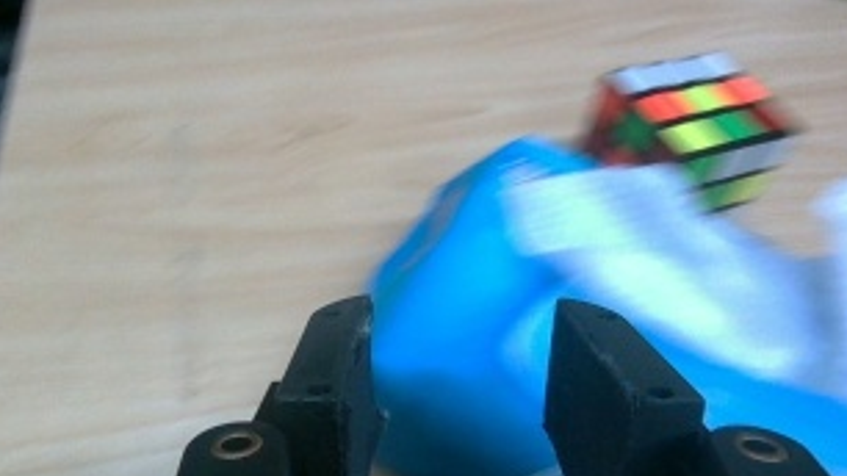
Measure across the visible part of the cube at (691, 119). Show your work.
True size ≈ 7.7 cm
Endpoints: (604, 81), (781, 160)
Apparent size = √((781 − 604)² + (160 − 81)²) = 194 px
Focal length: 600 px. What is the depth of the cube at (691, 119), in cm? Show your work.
Distance from the camera = focal length × true size ÷ apparent size = 600 × 7.7 ÷ 194 = 23.8 cm
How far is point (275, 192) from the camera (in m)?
0.272
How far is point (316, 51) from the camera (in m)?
0.340
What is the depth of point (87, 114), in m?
0.296
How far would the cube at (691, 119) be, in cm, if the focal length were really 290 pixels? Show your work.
Distance from the camera = focal length × true size ÷ apparent size = 290 × 7.7 ÷ 194 = 11.5 cm
